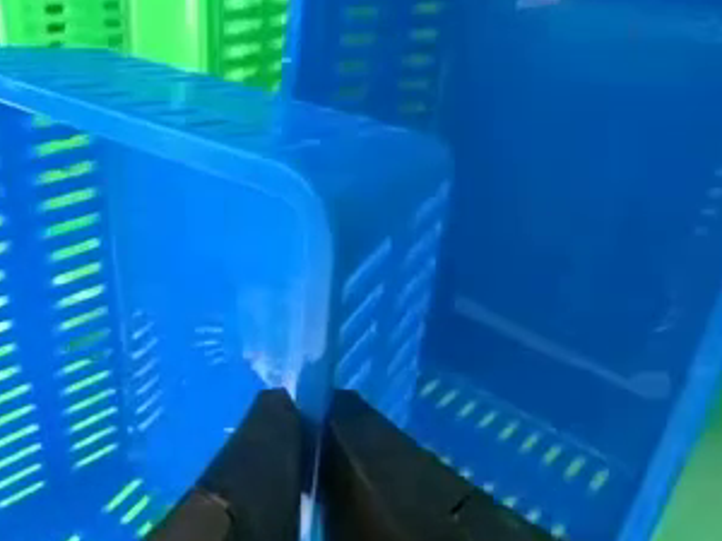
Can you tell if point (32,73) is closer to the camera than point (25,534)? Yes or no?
Yes.

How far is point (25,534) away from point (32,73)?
0.141 metres.

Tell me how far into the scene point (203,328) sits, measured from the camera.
0.196 metres.

